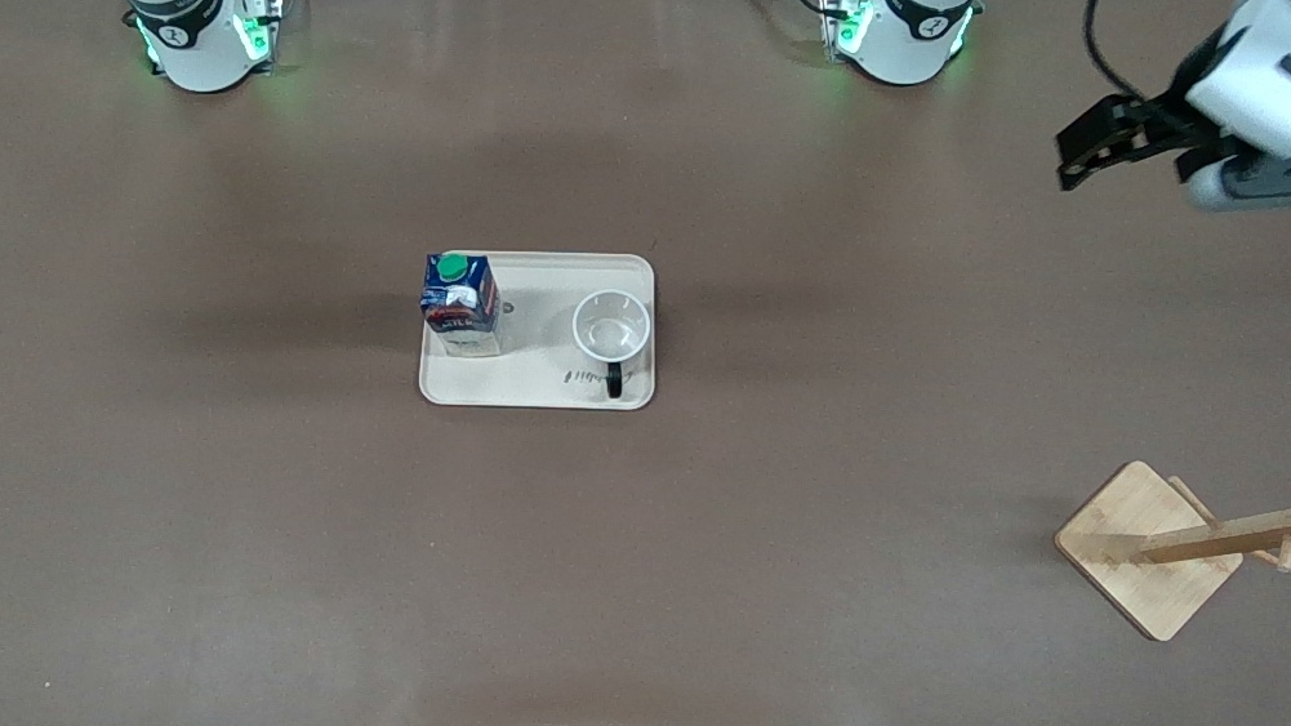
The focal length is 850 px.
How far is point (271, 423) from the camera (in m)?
1.10
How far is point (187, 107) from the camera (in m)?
1.28
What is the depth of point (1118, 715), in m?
0.96
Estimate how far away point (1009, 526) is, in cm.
103.7
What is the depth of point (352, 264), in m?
1.18
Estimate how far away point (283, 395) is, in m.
1.12
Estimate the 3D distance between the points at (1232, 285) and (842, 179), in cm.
52.9
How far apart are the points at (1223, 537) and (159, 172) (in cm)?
139.7
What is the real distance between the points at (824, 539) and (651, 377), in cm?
28.9
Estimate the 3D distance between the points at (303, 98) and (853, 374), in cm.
88.4
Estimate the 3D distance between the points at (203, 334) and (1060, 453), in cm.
112.5
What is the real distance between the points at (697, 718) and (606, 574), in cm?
18.7
